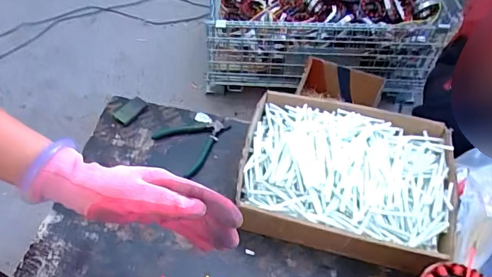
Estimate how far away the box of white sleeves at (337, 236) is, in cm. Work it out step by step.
Opposite edges: (242, 151), (458, 206)
Actual size ≈ 37.4 cm
Size in the image = √((458 − 242)² + (206 − 151)²) = 223 px
Focal length ≈ 410 px
Distance from the camera = focal length × actual size / size in the image = 410 × 37.4 / 223 = 68.8 cm
